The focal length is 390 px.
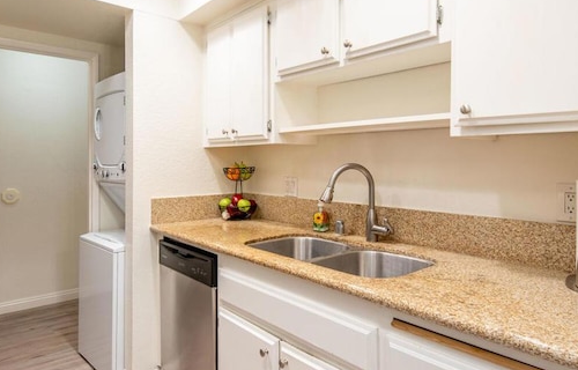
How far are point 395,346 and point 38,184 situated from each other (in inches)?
135

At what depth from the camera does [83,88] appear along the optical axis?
358 centimetres

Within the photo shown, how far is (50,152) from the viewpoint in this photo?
11.2 feet

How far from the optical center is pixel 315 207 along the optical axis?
7.05 ft

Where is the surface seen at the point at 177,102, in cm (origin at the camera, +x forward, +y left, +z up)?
(230, 67, 49)

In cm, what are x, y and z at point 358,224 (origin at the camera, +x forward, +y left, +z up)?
(193, -34, -19)

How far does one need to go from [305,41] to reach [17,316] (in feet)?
10.5

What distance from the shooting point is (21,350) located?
8.46 ft

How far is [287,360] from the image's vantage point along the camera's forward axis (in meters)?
1.36

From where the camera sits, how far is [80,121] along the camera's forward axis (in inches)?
141

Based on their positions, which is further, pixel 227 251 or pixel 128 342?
pixel 128 342

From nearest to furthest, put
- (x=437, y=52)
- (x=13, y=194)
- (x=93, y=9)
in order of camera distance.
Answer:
(x=437, y=52)
(x=93, y=9)
(x=13, y=194)

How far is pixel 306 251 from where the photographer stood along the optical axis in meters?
2.00

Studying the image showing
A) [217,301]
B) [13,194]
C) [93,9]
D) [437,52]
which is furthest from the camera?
[13,194]

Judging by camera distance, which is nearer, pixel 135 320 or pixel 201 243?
pixel 201 243

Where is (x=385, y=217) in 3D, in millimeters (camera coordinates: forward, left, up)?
(1802, -434, -149)

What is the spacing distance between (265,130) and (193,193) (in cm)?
70

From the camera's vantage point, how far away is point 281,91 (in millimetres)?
1966

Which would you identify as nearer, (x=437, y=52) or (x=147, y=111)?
(x=437, y=52)

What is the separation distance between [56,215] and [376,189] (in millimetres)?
2988

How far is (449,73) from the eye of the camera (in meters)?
1.58

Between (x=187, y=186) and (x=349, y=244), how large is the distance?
110 centimetres

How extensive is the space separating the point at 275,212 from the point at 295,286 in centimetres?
106
